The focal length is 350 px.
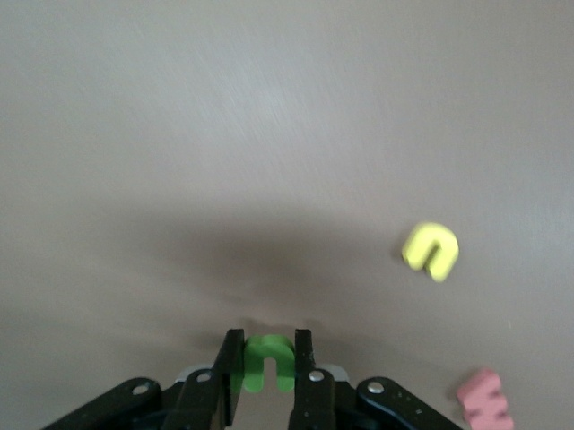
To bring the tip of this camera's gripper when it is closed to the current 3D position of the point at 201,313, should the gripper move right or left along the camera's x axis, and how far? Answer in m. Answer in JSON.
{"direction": "left", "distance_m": 0.036}

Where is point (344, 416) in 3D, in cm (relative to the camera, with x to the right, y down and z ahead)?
(1.7, 6.1, 10.6)

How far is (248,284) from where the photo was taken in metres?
0.183

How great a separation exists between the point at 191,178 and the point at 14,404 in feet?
0.503

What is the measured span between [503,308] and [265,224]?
0.141 meters

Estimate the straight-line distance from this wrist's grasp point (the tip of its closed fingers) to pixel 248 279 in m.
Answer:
0.037

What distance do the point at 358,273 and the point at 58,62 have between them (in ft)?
0.593

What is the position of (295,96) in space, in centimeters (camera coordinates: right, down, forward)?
(0.3, -6.1, 17.2)

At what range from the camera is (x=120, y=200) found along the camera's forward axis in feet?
0.569

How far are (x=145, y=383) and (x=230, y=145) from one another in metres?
0.110

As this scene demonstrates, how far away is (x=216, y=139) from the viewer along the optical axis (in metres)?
0.172

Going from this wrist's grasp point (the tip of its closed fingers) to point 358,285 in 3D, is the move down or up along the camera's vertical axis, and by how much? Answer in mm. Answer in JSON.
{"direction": "up", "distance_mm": 27}

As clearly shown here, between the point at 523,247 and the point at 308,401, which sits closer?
the point at 308,401

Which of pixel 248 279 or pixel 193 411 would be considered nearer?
pixel 193 411

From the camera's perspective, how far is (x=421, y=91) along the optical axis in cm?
17.4

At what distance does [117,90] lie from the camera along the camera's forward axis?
6.57 inches

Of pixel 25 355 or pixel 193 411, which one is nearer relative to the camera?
pixel 193 411

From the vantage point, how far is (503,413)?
200 mm

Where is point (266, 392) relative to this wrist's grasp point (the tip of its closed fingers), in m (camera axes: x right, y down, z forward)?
(-0.002, 0.034, 0.027)

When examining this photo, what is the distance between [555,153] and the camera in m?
0.182

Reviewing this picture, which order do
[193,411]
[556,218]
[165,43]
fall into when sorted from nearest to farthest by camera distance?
[193,411], [165,43], [556,218]

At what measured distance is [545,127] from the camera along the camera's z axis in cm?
18.0

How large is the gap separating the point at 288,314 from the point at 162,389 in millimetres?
80

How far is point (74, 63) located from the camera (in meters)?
0.164

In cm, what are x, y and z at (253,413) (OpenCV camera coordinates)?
(-2.0, 10.9, 19.2)

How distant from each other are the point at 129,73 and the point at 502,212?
20.3cm

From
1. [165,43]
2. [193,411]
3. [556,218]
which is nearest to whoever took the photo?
[193,411]
